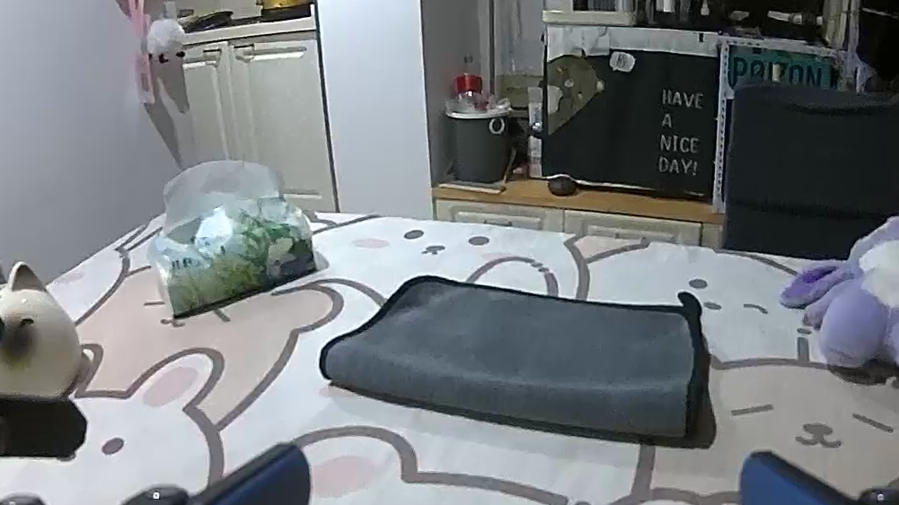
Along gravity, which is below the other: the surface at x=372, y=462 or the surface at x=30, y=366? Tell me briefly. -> It's the surface at x=372, y=462.
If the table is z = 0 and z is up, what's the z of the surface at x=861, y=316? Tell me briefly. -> Its height is 5.1 cm.
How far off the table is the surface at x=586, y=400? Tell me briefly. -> It's 2.0 cm up.
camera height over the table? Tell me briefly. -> The camera is at 32.1 cm.
